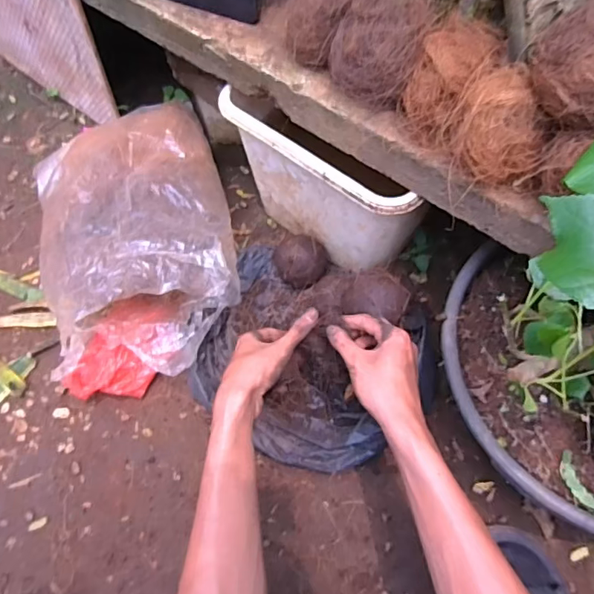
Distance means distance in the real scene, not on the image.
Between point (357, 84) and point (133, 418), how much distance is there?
502 mm

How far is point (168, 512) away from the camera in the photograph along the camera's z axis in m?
0.624

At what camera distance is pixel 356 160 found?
52.1 cm

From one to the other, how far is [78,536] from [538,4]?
2.374 ft

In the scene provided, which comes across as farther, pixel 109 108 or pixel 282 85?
pixel 109 108

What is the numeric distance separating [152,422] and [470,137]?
20.40 inches

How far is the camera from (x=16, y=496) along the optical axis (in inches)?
24.80

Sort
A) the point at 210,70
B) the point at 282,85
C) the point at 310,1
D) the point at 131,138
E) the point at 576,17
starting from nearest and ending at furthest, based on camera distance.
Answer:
the point at 576,17 → the point at 310,1 → the point at 282,85 → the point at 210,70 → the point at 131,138

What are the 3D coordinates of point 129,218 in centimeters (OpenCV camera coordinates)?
(-19.9, -9.6, 57.0)

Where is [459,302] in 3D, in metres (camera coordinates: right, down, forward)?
(0.182, 0.002, 0.569)

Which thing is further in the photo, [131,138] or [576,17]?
[131,138]

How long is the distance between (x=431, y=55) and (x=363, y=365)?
0.295 meters

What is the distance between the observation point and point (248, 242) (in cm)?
77.2

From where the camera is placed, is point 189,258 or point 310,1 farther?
point 189,258

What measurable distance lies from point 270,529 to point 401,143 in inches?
18.24

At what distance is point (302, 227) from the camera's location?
2.341 feet

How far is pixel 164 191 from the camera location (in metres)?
0.630

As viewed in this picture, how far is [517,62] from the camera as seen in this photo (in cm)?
39.8

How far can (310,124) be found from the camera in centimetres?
52.6

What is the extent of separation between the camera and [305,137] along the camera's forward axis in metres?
0.538

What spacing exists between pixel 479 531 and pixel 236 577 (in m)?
0.198

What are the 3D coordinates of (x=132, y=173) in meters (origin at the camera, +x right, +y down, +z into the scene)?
(-0.227, -0.173, 0.659)

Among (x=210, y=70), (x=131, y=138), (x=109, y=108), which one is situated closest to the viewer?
(x=210, y=70)
